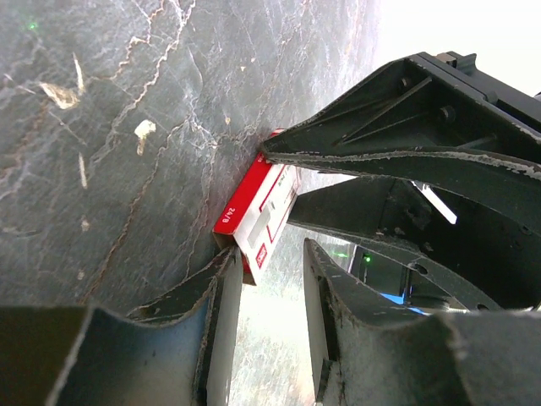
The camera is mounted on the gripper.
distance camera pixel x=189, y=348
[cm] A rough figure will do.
6 cm
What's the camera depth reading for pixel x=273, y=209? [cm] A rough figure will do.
16 cm
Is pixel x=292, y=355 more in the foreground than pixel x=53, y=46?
No
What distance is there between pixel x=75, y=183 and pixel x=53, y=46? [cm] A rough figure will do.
3 cm
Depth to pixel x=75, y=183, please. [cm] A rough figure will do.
8 cm
